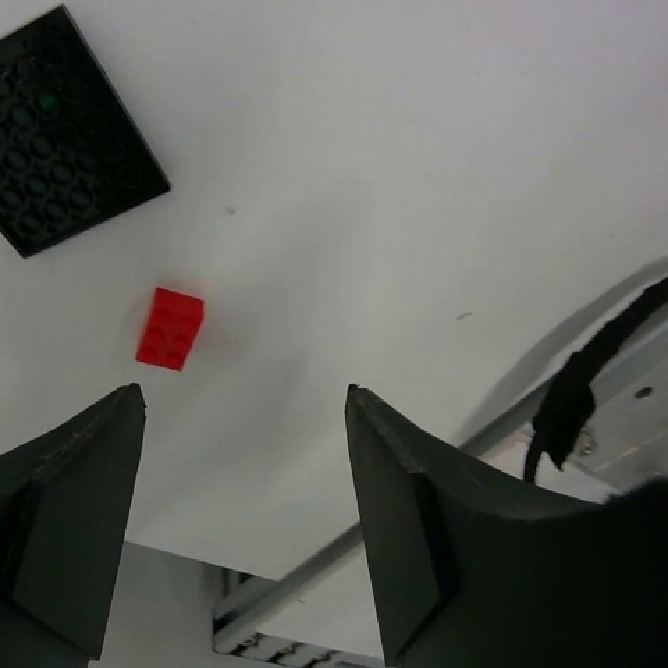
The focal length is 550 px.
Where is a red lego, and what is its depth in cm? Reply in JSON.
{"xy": [177, 313], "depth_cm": 16.8}
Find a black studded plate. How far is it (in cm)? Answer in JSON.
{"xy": [27, 121], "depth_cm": 13.4}
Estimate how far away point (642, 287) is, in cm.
19.5
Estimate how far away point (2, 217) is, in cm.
14.8
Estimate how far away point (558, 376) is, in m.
0.191
